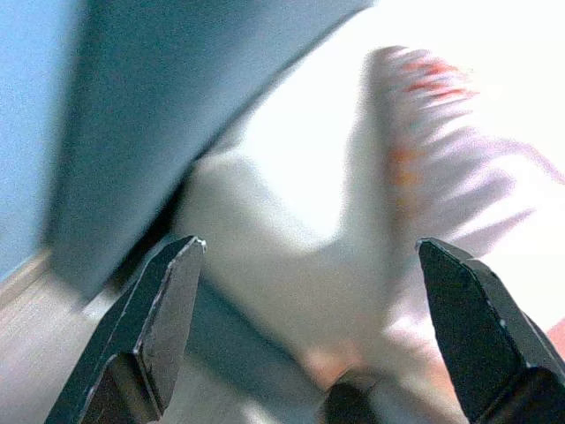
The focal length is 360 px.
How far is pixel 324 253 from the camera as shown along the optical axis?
0.336m

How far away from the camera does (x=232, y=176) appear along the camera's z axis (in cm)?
34.7

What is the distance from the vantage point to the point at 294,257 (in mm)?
351

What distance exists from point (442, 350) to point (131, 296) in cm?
7.8

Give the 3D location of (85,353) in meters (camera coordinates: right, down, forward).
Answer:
(-0.038, 0.027, 0.068)

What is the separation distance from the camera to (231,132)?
36.2 cm

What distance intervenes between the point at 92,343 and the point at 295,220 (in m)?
0.281

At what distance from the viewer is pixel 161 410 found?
79mm

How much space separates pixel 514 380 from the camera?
0.220 feet

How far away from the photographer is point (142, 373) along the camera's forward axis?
6.9 centimetres

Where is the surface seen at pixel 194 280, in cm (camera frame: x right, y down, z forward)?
(-2.6, 2.0, 10.3)

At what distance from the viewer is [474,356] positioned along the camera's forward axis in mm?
80

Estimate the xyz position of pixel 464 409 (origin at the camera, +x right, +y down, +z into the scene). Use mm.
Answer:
(41, 45, 82)

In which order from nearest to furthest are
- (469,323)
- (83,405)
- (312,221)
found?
1. (83,405)
2. (469,323)
3. (312,221)

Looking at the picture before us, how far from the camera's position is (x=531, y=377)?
0.216ft

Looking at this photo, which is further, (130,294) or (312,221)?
(312,221)

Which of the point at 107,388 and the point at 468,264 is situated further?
the point at 468,264

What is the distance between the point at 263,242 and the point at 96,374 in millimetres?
294

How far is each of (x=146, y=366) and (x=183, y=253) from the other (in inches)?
1.16

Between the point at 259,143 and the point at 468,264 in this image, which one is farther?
the point at 259,143

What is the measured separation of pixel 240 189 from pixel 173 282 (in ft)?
0.877

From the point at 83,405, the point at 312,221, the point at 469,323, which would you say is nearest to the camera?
the point at 83,405
